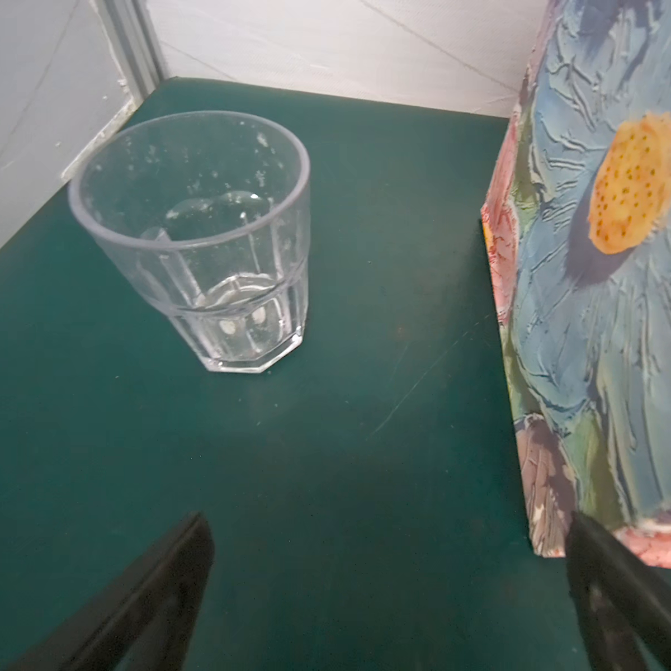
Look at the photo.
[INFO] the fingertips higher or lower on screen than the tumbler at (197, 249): lower
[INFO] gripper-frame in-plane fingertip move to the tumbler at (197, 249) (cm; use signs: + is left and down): [6.3, -5.2]
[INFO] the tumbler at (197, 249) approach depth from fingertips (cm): 6.0
